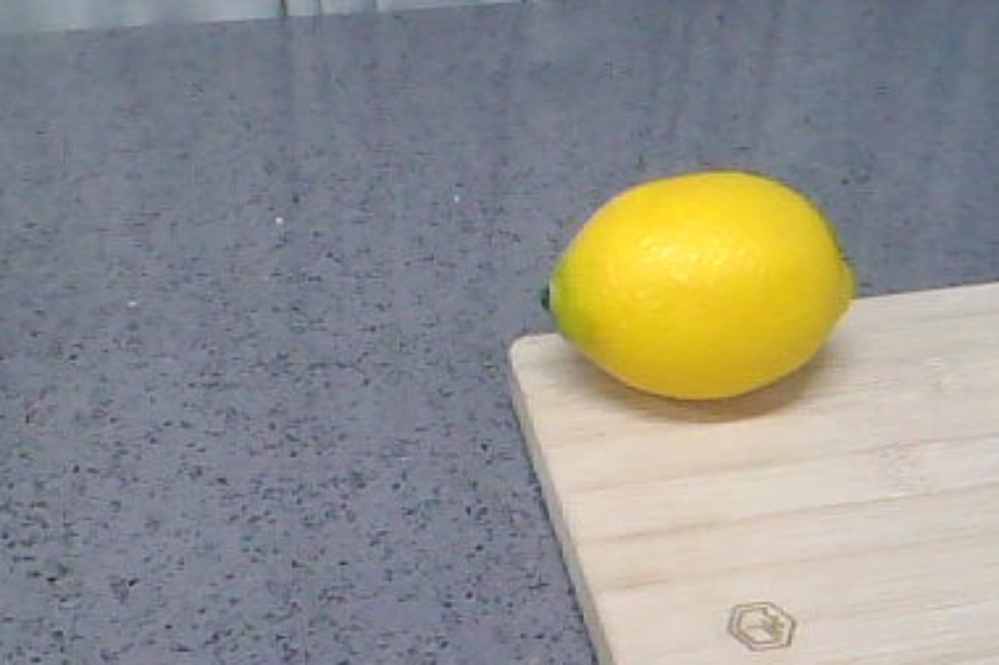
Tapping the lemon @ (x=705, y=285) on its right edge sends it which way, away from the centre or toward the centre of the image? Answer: Toward the centre.
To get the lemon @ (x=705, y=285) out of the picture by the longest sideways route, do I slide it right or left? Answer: Left.
